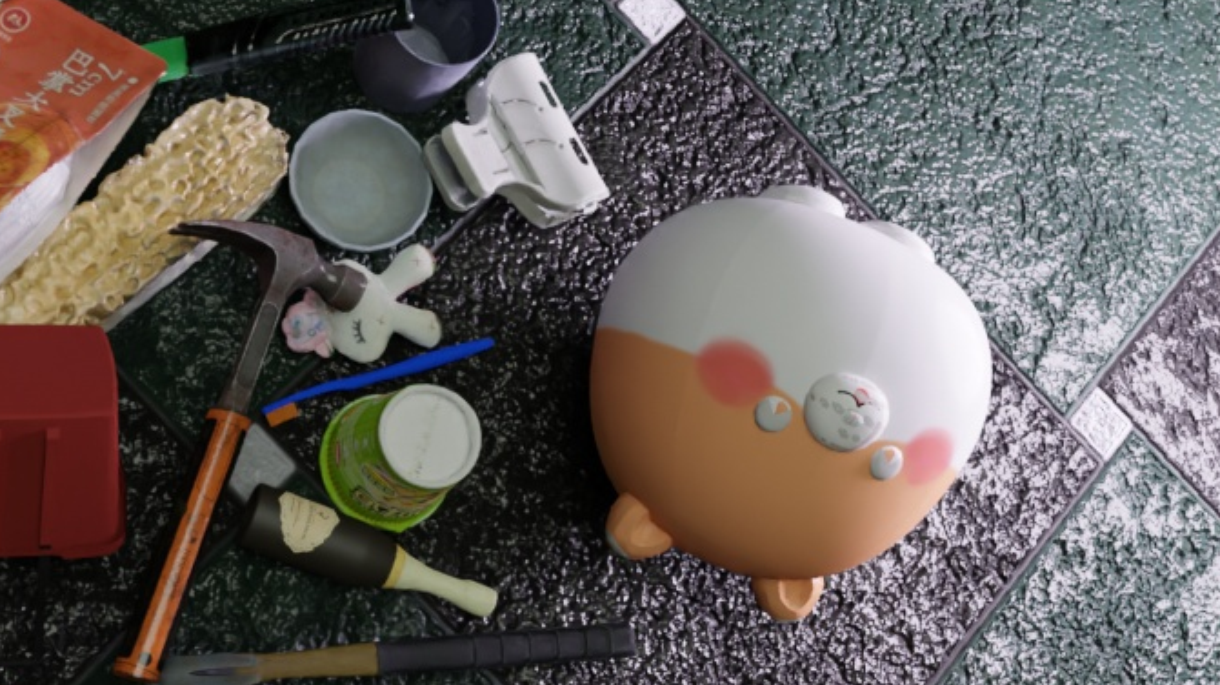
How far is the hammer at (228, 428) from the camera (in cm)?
108.2
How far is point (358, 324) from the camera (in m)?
1.172
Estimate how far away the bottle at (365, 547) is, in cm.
114.2
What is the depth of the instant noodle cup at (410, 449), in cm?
113.7
